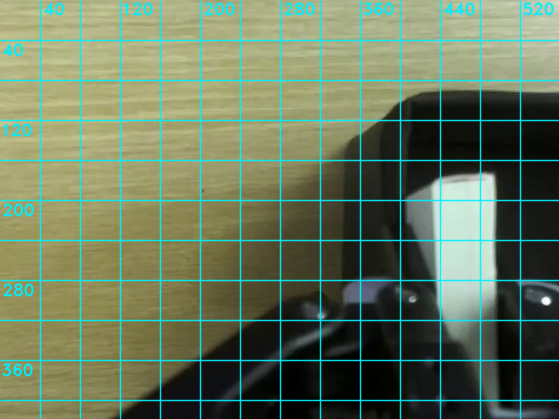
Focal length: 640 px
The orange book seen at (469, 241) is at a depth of 136 millimetres.
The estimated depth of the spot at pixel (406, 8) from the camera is 242 millimetres.
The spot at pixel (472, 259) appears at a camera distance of 137 millimetres.
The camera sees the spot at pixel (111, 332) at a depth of 228 millimetres.
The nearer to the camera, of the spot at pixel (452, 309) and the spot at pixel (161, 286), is the spot at pixel (452, 309).
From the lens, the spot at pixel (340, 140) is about 238 millimetres away.
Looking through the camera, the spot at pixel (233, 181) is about 234 millimetres away.
